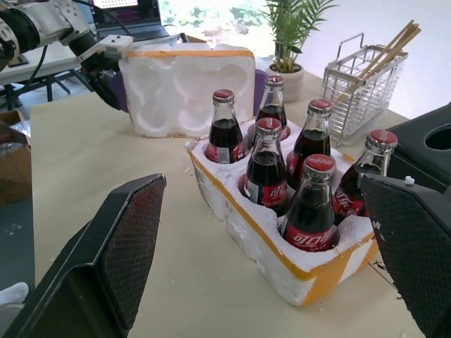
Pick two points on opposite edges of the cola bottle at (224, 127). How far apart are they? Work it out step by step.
Physical size: about 9.8 cm
Endpoints: (224, 89), (224, 163)
Apparent size = 163 - 89 = 74 px
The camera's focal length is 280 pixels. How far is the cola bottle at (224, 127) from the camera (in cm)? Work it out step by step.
Distance = focal length * physical size / apparent size = 280 * 9.8 / 74 = 37.1 cm
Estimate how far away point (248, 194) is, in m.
0.332
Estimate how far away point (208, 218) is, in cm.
43.1
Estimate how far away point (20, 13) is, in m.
0.379
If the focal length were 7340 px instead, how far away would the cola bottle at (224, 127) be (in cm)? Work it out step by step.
Distance = focal length * physical size / apparent size = 7340 * 9.8 / 74 = 972.1 cm
